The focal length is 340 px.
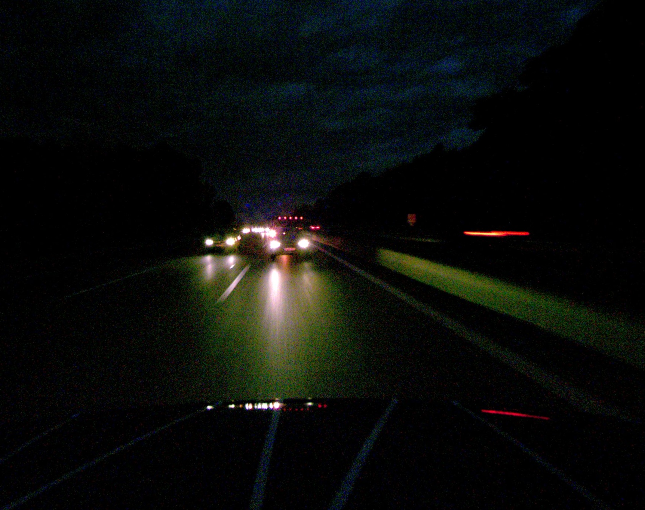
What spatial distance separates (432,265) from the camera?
8.51 meters

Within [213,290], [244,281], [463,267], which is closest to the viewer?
[463,267]

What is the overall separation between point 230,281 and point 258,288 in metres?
1.59

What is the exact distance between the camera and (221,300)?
7.60m

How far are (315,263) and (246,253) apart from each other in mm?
7735

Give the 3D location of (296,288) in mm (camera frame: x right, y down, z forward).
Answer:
(-701, 892, 9069)

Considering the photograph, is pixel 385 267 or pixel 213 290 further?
pixel 385 267

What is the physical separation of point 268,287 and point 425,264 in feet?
13.5

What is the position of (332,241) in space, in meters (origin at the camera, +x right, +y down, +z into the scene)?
(0.70, -0.99, 24.90)

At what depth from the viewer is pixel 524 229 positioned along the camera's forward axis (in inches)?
647

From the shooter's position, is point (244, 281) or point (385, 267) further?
point (385, 267)

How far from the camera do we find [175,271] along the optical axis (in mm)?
12730

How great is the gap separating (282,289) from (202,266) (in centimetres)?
659

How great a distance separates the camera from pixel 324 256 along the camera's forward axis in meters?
17.7

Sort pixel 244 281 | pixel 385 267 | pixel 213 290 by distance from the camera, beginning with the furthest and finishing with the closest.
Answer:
pixel 385 267, pixel 244 281, pixel 213 290

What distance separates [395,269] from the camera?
11.0 m

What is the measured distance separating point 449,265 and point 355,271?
4.40 metres

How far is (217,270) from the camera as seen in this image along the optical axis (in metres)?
13.0

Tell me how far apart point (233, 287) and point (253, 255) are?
32.1ft

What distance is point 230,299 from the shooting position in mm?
7739

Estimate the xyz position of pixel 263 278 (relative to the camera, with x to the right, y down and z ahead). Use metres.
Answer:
(-1.86, 0.76, 10.66)

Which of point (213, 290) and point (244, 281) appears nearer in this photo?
point (213, 290)

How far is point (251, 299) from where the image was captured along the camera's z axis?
7715mm
